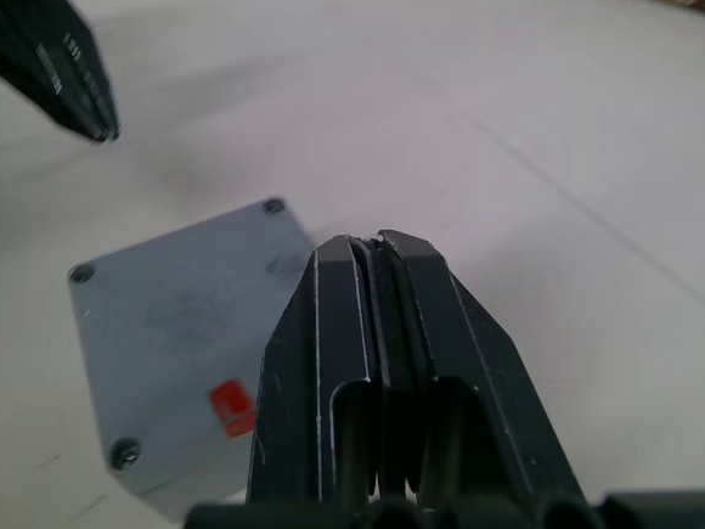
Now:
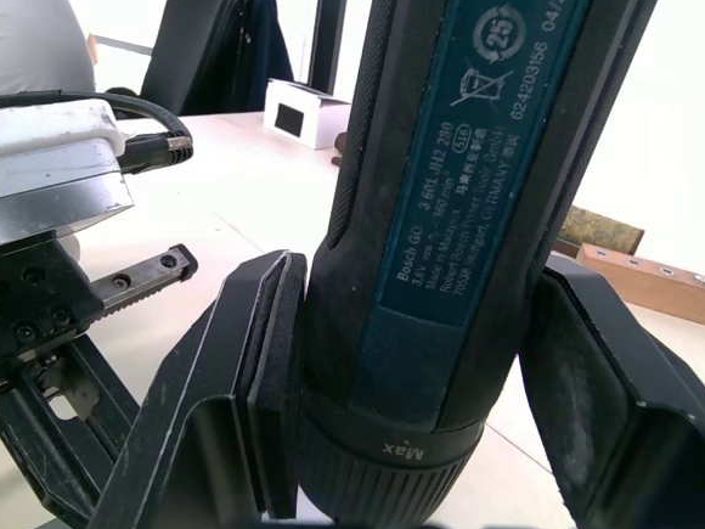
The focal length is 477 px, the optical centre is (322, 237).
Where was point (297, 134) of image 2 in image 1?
out of view
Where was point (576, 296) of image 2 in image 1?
on the gripper
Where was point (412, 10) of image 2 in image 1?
out of view
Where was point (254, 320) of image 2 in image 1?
on the gripper
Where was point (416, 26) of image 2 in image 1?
out of view
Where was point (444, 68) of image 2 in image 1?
out of view
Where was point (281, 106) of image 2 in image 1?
out of view
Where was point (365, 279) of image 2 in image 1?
moved
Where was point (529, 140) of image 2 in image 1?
out of view
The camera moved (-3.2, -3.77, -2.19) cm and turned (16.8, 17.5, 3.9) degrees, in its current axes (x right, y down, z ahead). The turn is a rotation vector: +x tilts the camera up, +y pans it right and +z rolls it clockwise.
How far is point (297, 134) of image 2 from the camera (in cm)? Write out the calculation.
Match in image 1: out of view, so can't triangulate
Estimated depth: about 69.9 cm
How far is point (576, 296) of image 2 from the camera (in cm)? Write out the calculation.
Match in image 1: it moves with the camera, so can't triangulate
Estimated depth: about 7.0 cm
